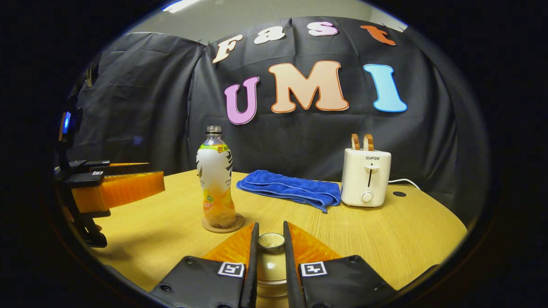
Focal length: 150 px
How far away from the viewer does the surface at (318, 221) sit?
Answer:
11.3 in
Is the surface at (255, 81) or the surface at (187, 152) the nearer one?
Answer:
the surface at (255, 81)
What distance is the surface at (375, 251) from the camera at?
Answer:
5.8 in
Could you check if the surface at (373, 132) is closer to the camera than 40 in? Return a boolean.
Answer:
true
